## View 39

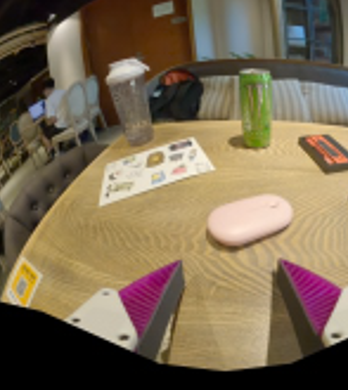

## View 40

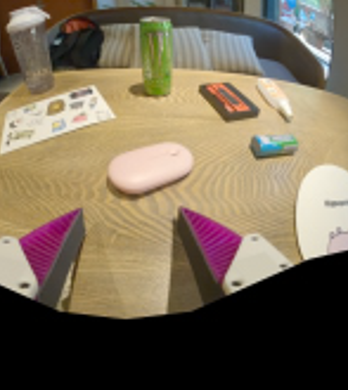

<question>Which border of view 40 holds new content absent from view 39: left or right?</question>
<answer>Right</answer>
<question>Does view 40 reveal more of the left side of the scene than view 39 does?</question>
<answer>No</answer>
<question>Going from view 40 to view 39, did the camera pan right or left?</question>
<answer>Left</answer>
